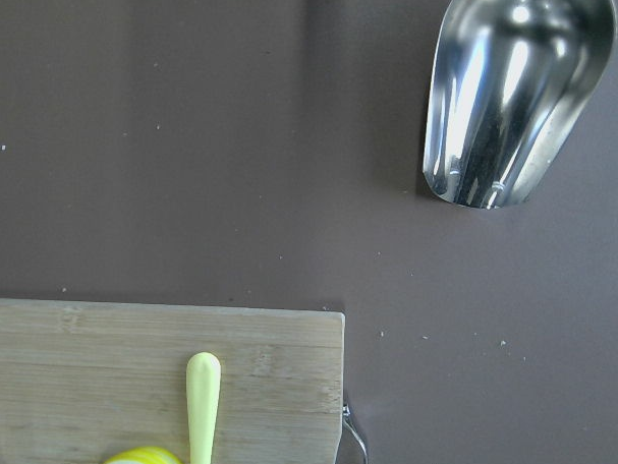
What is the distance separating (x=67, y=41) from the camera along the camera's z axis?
12.88 inches

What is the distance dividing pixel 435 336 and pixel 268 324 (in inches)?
4.46

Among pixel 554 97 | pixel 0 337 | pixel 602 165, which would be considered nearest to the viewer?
pixel 554 97

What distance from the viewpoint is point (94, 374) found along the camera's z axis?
1.055ft

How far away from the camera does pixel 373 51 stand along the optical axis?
1.021 ft

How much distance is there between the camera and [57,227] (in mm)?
336

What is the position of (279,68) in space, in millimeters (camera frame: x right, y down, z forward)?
(-20, -110, 317)

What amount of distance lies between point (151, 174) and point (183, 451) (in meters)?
0.191

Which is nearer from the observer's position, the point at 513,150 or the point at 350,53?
the point at 513,150

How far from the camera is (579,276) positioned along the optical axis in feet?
1.016

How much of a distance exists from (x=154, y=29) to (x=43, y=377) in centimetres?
25.1

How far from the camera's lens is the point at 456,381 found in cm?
32.0

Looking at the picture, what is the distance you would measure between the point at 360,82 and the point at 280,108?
56mm

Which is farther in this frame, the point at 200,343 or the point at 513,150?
the point at 200,343

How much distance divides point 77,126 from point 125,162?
0.139 feet

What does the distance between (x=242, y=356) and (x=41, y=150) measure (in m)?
0.204

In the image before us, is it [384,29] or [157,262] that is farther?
[157,262]

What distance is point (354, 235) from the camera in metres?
0.319

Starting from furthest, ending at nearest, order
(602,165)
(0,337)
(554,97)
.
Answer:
(0,337)
(602,165)
(554,97)

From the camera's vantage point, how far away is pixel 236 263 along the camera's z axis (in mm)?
327

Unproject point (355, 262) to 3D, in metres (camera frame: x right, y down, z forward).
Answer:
(0.032, 0.020, 0.320)

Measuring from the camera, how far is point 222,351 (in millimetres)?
314

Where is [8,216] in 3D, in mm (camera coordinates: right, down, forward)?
(-216, -11, 338)
